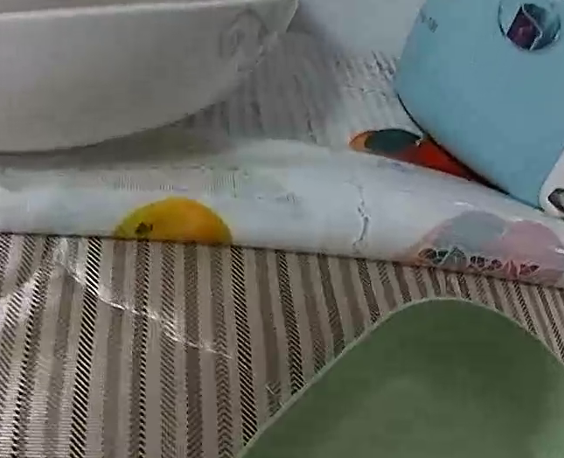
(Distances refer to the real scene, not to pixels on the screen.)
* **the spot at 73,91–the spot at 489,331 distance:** 0.14m
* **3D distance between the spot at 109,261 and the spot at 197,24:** 0.08m
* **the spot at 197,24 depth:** 0.14m
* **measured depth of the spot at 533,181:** 0.24m
